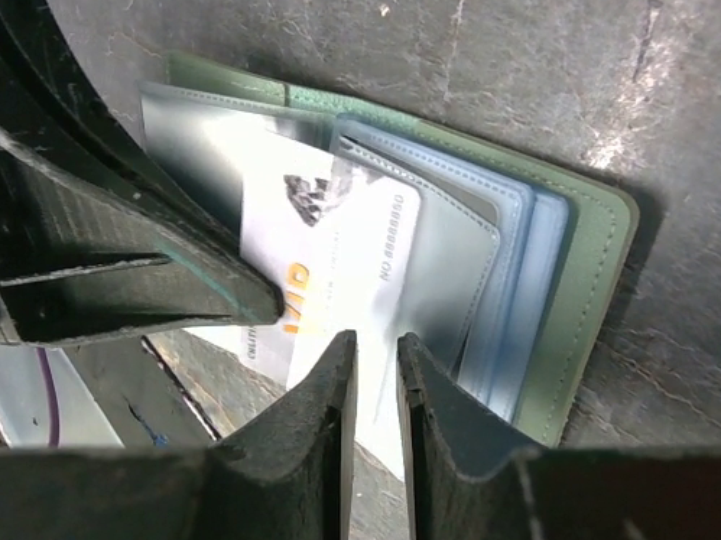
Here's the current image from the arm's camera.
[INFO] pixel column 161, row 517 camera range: 3.2 cm
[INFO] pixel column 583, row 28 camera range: 10.8 cm
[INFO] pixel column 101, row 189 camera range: 15.7 cm
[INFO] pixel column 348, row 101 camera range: 15.2 cm
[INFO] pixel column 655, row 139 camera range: 10.3 cm
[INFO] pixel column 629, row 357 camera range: 11.8 cm
